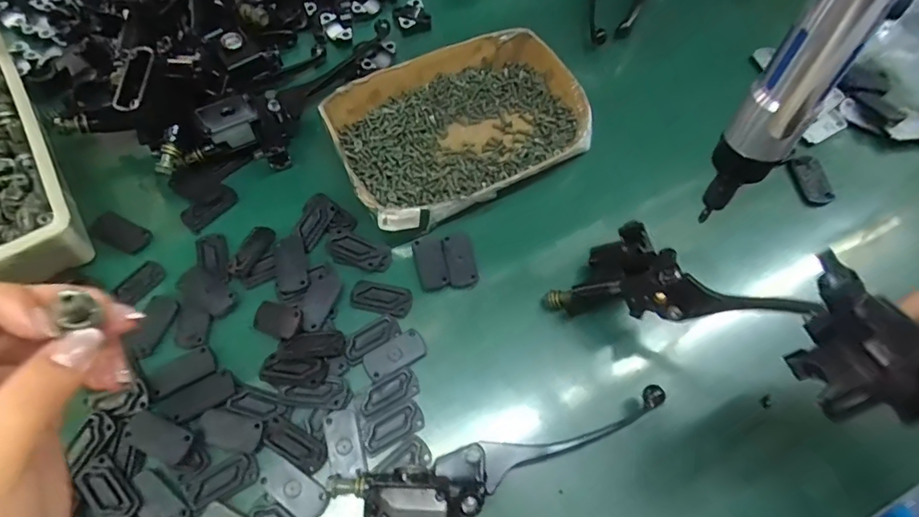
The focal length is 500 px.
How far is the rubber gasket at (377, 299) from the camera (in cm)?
40.9
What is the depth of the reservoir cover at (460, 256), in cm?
42.6
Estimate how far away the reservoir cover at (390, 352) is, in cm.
38.5
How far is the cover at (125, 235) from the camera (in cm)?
43.0
